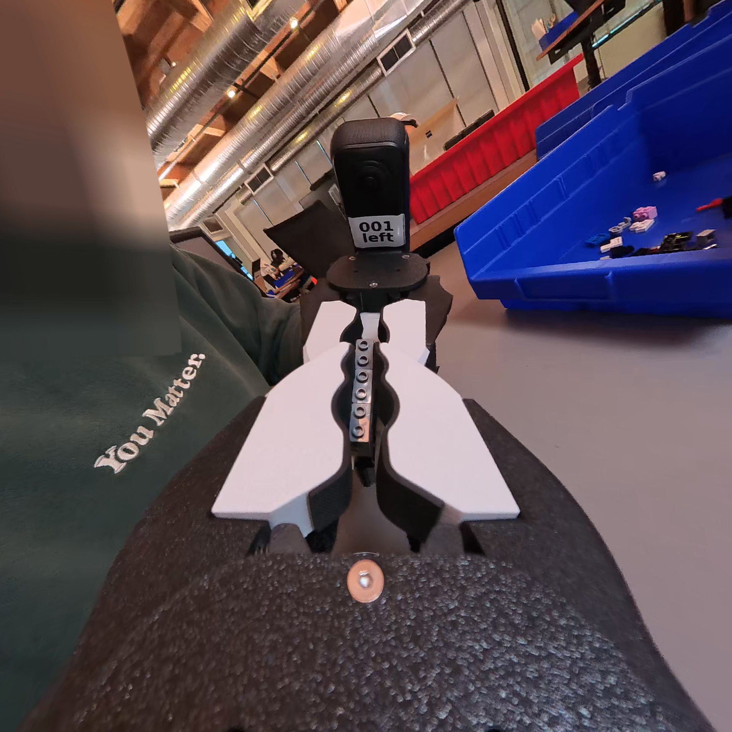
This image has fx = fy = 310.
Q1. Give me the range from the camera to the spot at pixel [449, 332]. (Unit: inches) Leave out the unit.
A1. 14.6

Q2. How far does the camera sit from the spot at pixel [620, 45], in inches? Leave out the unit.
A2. 156.5

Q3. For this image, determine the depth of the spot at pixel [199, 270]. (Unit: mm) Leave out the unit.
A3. 369

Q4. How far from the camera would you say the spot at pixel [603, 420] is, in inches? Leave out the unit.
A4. 7.0

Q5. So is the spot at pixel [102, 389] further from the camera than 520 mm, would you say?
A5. Nope.

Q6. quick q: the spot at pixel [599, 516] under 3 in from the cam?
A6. Nope.

